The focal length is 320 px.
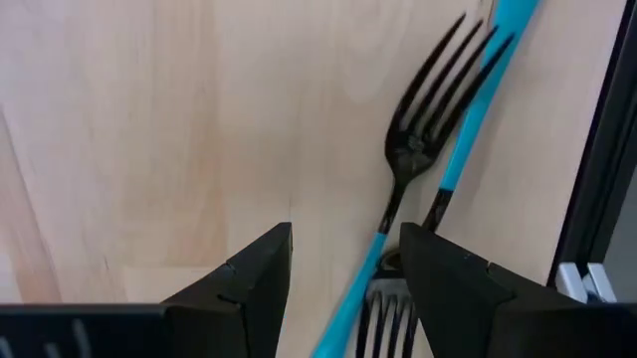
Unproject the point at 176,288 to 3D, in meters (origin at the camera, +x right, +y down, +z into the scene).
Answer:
(-0.063, 0.047, 0.140)

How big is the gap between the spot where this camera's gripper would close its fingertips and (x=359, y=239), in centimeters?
2.8

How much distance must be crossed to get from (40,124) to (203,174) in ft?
0.197

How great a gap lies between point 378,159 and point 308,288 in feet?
0.214

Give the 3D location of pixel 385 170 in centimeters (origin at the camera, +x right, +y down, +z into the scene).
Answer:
(2.6, -0.4, 12.7)

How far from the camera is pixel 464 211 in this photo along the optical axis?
135 mm

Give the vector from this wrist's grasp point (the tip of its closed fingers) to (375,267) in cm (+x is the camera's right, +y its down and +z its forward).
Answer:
(1.4, 1.8, 3.1)

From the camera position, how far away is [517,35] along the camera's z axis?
11.4 centimetres

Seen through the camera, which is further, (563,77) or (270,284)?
(563,77)

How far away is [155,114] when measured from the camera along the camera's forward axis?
0.117m

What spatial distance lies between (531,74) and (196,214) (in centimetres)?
13.9

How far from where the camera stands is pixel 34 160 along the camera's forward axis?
4.72 inches

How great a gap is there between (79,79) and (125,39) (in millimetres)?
23

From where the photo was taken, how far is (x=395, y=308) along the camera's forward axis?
148 mm

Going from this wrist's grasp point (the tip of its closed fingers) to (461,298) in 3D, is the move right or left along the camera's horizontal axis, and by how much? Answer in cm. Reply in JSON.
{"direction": "right", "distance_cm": 2.1}

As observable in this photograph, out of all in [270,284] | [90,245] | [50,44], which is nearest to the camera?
[270,284]

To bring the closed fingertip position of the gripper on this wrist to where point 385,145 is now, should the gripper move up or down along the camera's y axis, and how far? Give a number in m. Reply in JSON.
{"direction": "up", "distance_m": 0.033}

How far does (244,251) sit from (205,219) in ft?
0.185

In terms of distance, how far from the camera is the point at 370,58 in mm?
114

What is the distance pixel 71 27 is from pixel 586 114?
0.190 metres

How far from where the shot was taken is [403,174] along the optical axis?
0.416ft

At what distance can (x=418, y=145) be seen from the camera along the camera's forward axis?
12.3 centimetres

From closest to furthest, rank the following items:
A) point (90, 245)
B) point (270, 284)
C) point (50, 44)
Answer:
point (270, 284) → point (50, 44) → point (90, 245)

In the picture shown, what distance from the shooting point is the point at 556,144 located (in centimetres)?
12.7

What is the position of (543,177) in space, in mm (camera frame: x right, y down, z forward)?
(92, -2, 132)

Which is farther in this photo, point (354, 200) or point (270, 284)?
point (354, 200)
